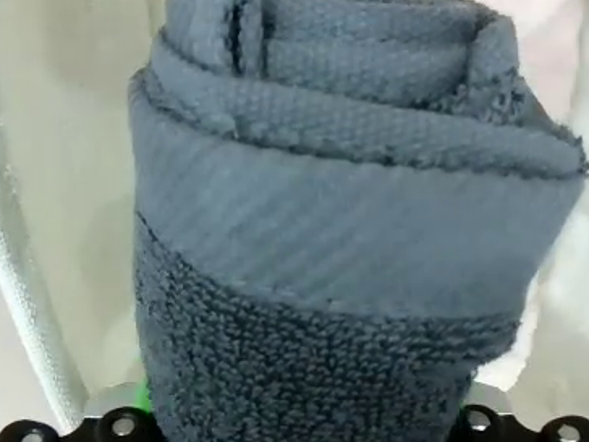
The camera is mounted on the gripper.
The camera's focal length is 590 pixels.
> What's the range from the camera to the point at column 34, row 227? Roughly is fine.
15 cm
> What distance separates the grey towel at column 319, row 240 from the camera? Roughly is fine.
7 cm
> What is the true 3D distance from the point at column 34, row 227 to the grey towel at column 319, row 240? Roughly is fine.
11 cm
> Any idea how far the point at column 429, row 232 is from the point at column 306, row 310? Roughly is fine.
2 cm
